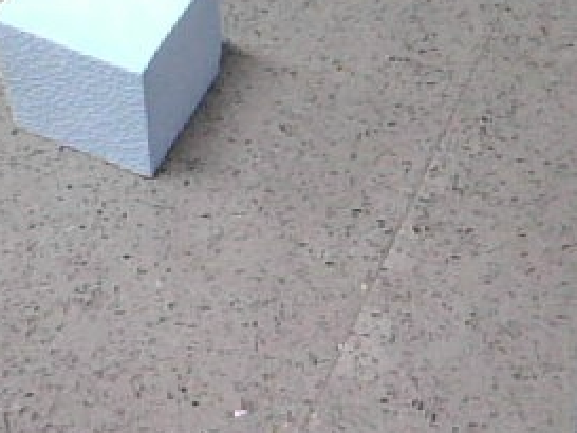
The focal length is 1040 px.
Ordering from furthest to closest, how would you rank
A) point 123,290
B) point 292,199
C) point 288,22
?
1. point 288,22
2. point 292,199
3. point 123,290

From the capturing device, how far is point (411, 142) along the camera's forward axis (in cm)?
39.8

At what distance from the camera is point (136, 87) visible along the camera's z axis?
0.34 m

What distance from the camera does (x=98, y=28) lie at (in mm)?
342

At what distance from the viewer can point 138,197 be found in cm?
37.7

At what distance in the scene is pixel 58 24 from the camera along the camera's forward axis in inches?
13.45

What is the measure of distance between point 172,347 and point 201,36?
0.11m

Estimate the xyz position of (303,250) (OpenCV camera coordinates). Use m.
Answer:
(0.005, 0.012, 0.368)

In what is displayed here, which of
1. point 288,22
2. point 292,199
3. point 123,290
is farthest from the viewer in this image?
point 288,22

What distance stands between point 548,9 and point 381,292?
0.16 metres

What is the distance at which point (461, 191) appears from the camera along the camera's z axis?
0.39 meters

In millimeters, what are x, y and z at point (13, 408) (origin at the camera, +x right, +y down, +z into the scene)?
(-87, 61, 329)

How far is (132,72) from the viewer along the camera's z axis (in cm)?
33.4

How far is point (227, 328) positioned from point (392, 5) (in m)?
0.17

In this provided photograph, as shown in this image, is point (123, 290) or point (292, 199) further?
point (292, 199)

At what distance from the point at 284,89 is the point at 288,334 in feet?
0.35

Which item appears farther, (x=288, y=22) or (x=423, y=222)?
(x=288, y=22)

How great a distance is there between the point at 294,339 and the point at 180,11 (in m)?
0.12

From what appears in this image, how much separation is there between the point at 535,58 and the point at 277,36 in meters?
0.10

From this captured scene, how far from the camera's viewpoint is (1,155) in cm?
38.4

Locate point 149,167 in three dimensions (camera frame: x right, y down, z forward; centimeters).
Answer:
(-5.1, -1.8, 37.5)

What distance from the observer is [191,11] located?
357 millimetres
